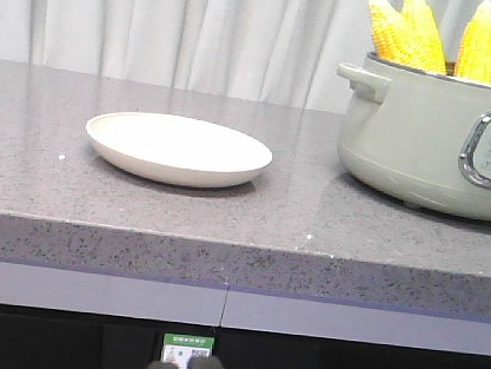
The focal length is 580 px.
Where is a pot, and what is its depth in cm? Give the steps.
Position in the image: (450, 145)
Endpoints: (435, 210), (465, 80)
Size in pixels = sqrt((465 - 435)^2 + (210 - 80)^2) = 133 px
Physical size: about 12.4 cm
Distance = focal length * physical size / size in pixels = 580 * 12.4 / 133 = 54.1 cm
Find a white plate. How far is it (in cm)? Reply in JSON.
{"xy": [171, 149], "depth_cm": 64.8}
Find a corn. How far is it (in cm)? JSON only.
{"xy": [477, 64], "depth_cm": 67.5}
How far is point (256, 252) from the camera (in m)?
0.468
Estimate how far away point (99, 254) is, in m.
0.463
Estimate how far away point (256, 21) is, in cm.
100.2
